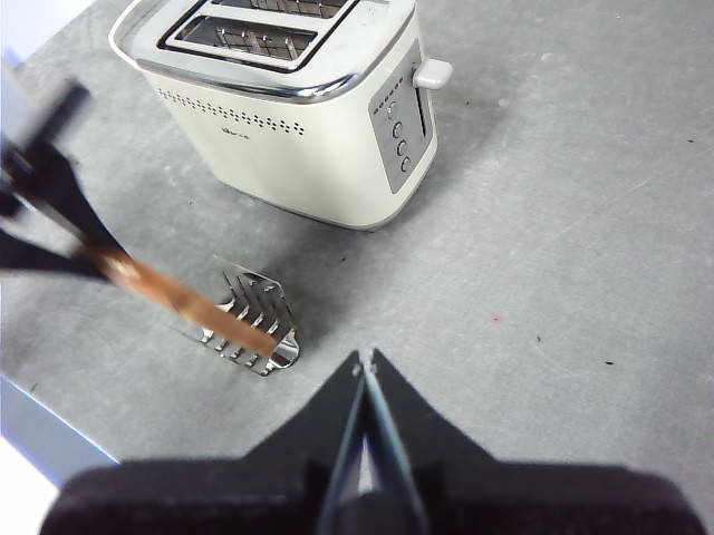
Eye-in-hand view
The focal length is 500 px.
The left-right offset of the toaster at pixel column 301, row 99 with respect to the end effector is 5 cm to the left.
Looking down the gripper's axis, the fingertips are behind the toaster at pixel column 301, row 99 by 28 cm.
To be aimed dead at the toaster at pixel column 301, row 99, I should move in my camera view up.
